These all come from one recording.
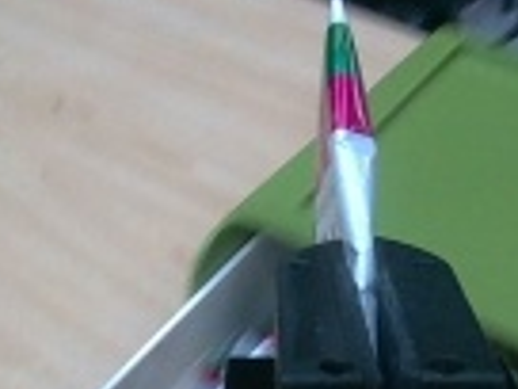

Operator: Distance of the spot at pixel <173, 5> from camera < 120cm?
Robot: Yep
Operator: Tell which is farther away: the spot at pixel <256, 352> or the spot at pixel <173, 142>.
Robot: spot at pixel <173, 142>
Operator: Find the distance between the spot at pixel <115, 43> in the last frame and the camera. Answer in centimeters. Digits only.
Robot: 51.3
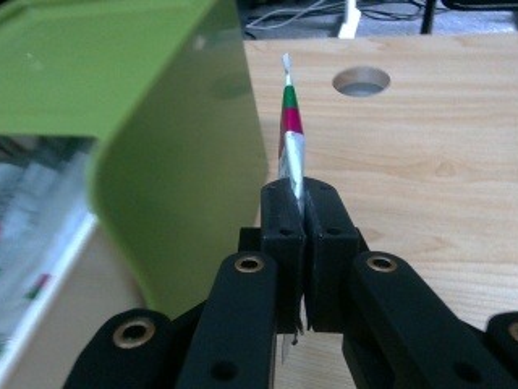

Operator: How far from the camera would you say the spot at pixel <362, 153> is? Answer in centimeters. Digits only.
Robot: 25.0
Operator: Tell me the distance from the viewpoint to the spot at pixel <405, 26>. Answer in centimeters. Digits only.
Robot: 144.5
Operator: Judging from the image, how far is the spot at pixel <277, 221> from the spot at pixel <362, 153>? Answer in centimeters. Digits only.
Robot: 18.1
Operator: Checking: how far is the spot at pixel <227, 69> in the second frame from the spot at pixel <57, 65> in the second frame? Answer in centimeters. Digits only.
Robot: 7.3
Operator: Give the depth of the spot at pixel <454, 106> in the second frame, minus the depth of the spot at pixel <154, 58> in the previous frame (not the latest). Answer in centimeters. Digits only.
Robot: -23.6
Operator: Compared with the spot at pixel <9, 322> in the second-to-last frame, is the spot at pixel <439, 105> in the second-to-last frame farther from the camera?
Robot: Nope
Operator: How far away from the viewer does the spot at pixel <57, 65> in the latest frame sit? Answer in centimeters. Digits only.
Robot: 13.4
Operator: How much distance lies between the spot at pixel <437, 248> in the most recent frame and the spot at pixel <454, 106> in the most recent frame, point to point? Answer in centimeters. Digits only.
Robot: 13.2
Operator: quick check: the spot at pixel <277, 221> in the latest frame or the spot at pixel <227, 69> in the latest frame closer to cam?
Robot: spot at pixel <277, 221> in the latest frame
